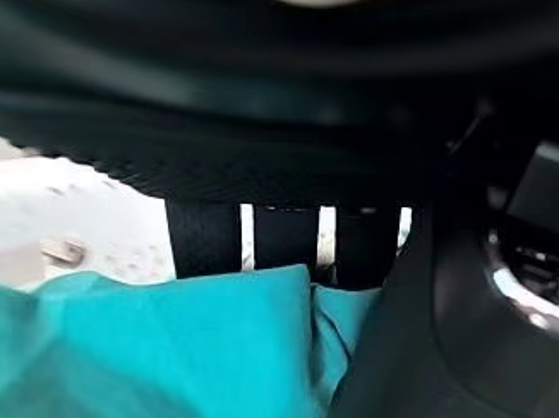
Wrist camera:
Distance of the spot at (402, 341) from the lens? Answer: approx. 0.067 m
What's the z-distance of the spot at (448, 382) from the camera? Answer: approx. 0.061 m
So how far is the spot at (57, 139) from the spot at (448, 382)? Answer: approx. 0.056 m
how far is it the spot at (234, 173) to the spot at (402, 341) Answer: approx. 0.032 m
